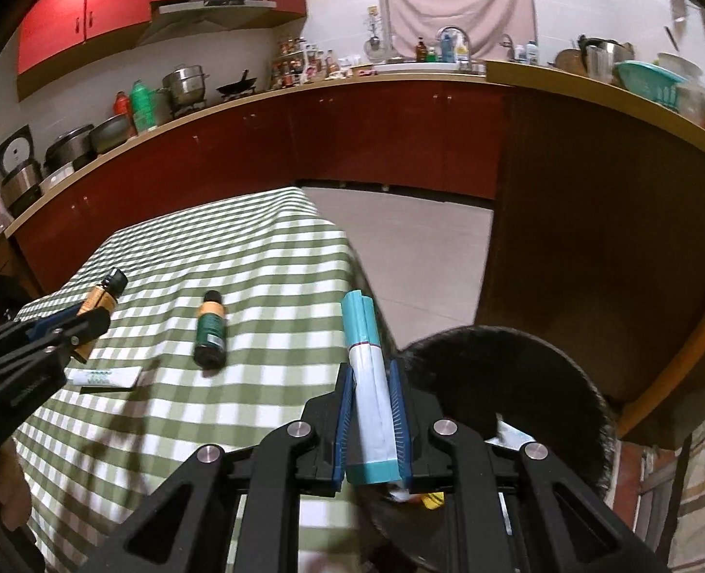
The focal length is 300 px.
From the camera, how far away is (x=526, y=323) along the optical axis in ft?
1.942

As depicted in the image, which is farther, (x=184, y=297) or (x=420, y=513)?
(x=184, y=297)

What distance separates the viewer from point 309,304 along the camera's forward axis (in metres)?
0.227

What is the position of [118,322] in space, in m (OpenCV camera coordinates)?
(-0.261, 0.036, 0.253)

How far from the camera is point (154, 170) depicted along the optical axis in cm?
111.4

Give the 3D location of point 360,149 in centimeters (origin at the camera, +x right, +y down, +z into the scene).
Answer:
(4.1, -84.7, 170.0)

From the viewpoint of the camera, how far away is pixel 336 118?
1.627m

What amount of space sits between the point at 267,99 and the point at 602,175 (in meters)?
1.839

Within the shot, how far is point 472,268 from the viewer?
1.179 metres

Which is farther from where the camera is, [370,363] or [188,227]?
[188,227]

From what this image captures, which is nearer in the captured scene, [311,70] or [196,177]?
[196,177]

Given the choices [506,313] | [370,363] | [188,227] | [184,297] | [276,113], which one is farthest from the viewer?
[276,113]

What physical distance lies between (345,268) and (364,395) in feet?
0.525

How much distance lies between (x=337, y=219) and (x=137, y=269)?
1.382 meters

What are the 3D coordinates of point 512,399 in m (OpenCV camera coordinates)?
(0.160, 0.113, 0.253)

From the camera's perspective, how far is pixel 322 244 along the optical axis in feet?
0.969

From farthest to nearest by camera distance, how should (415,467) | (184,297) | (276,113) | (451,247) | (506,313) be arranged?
(276,113), (451,247), (506,313), (184,297), (415,467)

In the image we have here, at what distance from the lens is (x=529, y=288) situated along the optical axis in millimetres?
537

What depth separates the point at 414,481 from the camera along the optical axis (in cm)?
6.2

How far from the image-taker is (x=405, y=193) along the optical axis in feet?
5.998

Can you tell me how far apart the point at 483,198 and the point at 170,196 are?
5.482 ft

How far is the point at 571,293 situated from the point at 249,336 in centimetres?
58.7

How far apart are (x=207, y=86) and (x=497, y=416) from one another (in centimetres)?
229.0
